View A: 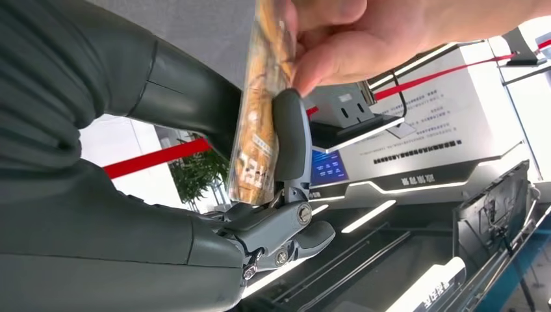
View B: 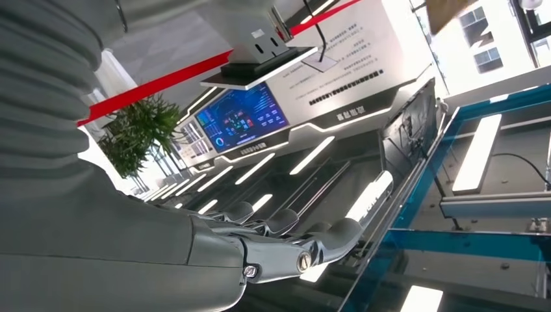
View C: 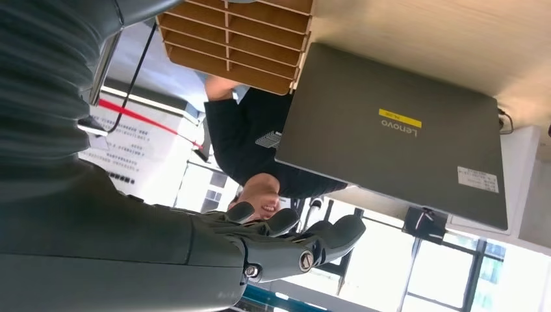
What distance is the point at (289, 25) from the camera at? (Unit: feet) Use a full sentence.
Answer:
The range from the camera to the point at (289, 25) is 1.1 ft.
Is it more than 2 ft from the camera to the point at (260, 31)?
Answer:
No.
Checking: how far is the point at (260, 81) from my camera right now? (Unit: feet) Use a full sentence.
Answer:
The photo places the point at (260, 81) at a depth of 1.4 ft.
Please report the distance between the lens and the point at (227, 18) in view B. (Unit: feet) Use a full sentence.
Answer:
The camera sees the point at (227, 18) in view B at a depth of 4.1 ft.
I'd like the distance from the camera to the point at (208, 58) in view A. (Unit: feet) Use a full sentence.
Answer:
The point at (208, 58) in view A lies at roughly 7.7 ft from the camera.
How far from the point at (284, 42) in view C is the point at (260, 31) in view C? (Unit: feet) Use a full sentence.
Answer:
The direct distance between the point at (260, 31) in view C and the point at (284, 42) in view C works out to 0.1 ft.
